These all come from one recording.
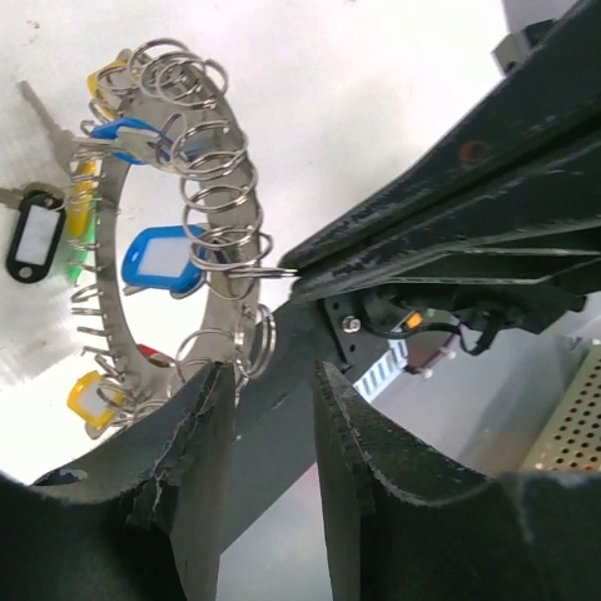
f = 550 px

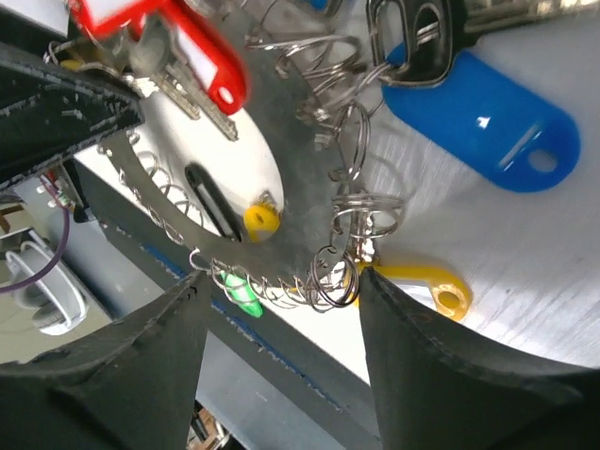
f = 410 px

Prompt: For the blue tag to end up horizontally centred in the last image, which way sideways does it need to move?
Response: Left.

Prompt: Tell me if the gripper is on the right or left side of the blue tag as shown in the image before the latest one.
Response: Right.

